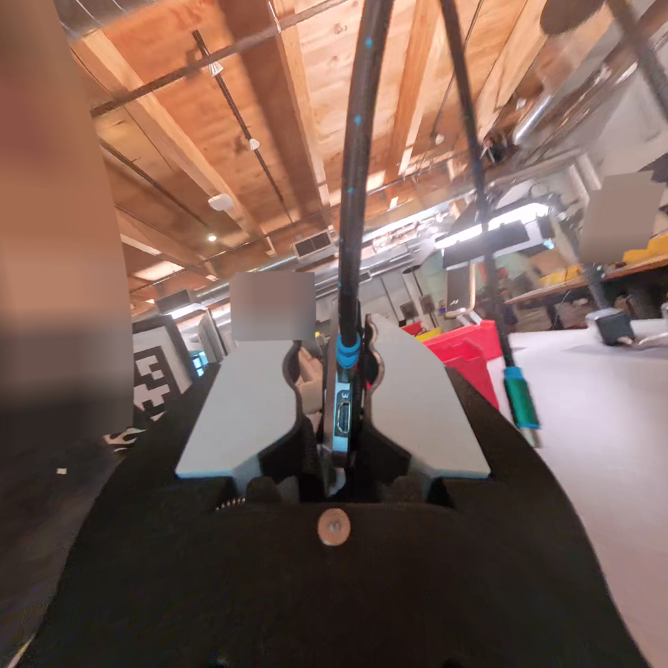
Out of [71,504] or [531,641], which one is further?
[71,504]

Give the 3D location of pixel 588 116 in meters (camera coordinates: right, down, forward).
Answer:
(3.892, -3.332, 4.292)

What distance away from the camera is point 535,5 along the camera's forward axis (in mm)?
2728

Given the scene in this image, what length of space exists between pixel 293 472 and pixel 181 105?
3.52m

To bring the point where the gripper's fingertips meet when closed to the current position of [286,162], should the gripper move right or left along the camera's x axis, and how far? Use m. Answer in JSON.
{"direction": "left", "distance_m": 0.627}

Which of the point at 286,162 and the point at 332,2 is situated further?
the point at 286,162

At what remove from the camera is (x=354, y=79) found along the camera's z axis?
74 millimetres

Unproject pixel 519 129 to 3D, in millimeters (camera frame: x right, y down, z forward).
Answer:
(2518, -2768, 3801)

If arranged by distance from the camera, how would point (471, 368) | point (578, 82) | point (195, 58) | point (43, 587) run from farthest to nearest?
1. point (578, 82)
2. point (195, 58)
3. point (471, 368)
4. point (43, 587)

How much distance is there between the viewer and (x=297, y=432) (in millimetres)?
72

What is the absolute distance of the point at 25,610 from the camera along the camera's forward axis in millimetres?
186

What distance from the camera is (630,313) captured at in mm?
2136

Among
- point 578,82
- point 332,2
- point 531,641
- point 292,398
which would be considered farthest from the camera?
point 578,82

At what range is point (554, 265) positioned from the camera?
249.5cm

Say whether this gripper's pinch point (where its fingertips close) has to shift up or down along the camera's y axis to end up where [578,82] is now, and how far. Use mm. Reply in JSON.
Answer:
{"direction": "up", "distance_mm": 2684}

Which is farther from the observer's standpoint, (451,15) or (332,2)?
(332,2)

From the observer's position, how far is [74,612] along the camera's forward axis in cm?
4.3

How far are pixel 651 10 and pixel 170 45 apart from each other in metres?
5.14

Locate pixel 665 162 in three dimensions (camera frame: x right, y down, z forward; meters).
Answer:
(1.589, -0.819, 1.342)

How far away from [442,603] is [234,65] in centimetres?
339.2

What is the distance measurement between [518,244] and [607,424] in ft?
1.84

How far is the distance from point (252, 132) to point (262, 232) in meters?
1.85

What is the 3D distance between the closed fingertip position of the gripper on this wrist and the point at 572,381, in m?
0.51

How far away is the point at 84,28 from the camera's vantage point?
1.25m

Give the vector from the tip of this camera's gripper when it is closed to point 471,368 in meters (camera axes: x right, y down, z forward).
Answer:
(0.221, 0.065, 0.307)

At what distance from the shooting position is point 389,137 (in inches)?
158.17

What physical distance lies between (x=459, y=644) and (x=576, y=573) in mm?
26
